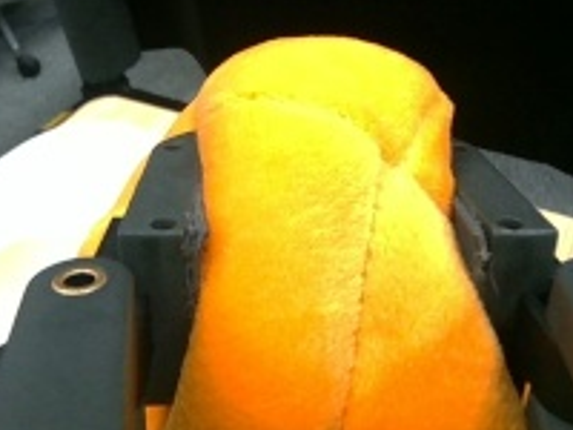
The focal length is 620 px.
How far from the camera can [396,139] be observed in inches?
3.66

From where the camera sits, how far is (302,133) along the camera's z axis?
3.48 inches

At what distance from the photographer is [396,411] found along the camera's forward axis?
0.075 meters

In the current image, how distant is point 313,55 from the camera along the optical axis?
0.104 meters

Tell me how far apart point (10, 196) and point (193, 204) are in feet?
0.690

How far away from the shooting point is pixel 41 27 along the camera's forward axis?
2140 millimetres

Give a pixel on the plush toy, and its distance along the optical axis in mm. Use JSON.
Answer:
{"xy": [339, 293], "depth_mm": 78}

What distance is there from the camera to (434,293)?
79 mm

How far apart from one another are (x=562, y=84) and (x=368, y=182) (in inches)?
35.93

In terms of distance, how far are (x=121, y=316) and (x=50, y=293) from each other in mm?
10

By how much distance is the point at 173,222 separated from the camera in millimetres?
81

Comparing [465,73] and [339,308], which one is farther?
[465,73]

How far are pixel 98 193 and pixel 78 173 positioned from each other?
0.051 ft

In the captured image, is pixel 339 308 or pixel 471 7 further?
pixel 471 7

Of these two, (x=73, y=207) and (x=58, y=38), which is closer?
(x=73, y=207)

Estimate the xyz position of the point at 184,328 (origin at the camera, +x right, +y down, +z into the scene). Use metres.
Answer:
(-0.013, 0.015, 0.082)

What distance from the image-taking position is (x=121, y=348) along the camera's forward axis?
0.064m

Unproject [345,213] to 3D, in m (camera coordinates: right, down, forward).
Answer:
(0.008, 0.000, 0.082)
